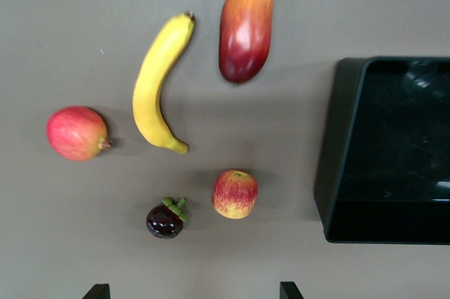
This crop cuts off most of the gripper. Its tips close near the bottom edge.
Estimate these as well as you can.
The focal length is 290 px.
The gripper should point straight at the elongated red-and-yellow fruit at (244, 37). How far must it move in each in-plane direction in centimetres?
Right 4.4 centimeters / up 21.4 centimeters
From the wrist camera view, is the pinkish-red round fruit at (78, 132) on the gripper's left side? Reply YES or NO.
YES
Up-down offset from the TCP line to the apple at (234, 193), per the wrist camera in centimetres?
Up 2.1 centimeters
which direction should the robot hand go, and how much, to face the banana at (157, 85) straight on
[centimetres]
Left 6.7 centimeters / up 17.0 centimeters
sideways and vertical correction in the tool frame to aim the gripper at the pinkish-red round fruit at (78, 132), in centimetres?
Left 17.4 centimeters / up 10.7 centimeters
